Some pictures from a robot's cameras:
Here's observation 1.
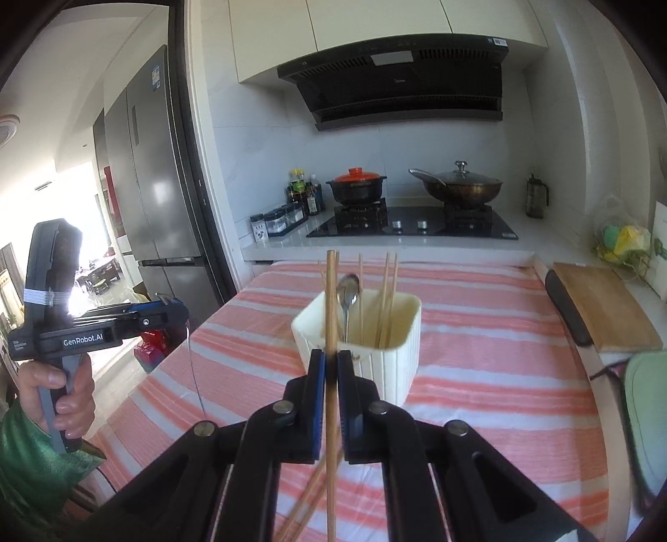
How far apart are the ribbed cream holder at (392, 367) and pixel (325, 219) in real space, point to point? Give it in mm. 955 mm
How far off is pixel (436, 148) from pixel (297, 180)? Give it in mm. 713 mm
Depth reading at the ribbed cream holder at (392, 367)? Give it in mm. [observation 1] 286 mm
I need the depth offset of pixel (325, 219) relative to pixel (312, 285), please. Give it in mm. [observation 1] 434 mm
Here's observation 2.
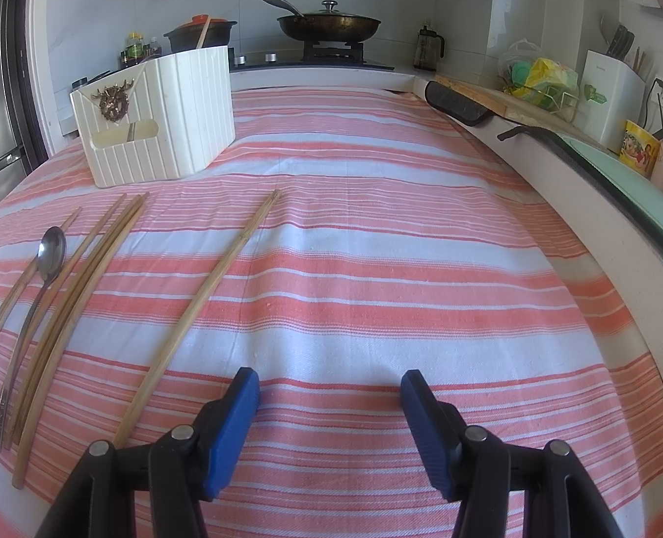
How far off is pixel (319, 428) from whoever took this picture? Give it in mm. 104 mm
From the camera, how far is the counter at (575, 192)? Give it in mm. 195 mm
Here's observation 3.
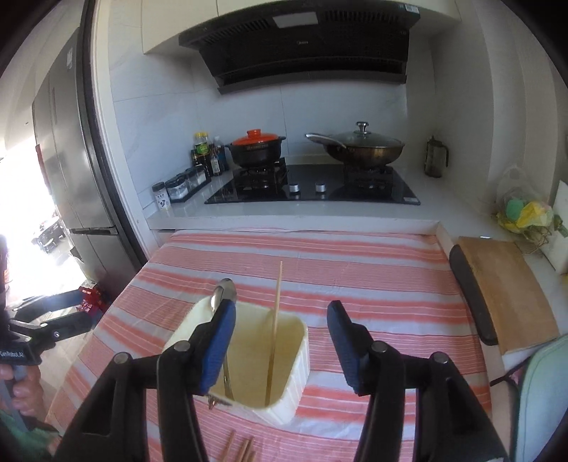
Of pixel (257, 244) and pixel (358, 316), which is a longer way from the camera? Pixel (257, 244)
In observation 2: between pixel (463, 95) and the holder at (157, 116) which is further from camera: Pixel (463, 95)
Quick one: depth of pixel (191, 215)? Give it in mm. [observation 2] 213 mm
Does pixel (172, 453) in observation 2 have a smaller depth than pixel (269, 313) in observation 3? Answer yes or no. Yes
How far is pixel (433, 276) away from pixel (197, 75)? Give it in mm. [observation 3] 1387 mm
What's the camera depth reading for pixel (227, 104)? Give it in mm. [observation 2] 296 mm
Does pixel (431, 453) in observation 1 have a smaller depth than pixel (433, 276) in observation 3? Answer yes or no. Yes
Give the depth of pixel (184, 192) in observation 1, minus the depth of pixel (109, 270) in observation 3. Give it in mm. -168 mm
